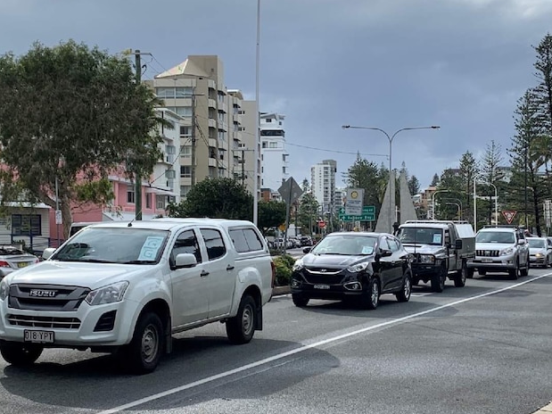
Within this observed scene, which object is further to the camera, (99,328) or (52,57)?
(52,57)

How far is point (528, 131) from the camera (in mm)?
76272

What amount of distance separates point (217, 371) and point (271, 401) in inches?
74.6

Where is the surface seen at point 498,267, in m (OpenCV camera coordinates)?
(8.29, 2.25, 30.50)

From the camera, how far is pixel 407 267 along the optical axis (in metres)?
20.4

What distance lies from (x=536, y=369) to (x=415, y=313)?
681 cm

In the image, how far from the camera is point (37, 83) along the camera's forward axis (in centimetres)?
3869

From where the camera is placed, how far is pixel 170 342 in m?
10.3

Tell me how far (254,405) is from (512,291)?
18053 millimetres

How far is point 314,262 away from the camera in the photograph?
1797cm

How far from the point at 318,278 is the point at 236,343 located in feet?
18.3

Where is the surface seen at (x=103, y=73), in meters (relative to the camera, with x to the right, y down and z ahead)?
(-8.03, -6.23, 38.76)

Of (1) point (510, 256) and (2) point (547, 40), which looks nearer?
(1) point (510, 256)

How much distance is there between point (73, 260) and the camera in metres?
10.4

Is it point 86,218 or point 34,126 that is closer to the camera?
point 34,126

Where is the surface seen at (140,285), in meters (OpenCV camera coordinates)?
(-1.56, 0.91, 9.61)

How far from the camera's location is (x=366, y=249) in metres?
18.8

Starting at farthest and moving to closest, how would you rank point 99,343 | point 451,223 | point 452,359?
point 451,223
point 452,359
point 99,343

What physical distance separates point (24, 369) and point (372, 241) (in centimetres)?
1056

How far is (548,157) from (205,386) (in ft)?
228

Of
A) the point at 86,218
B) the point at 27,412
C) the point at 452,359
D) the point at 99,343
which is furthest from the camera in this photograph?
the point at 86,218

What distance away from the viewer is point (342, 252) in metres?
18.9

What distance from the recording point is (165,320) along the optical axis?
1020 centimetres
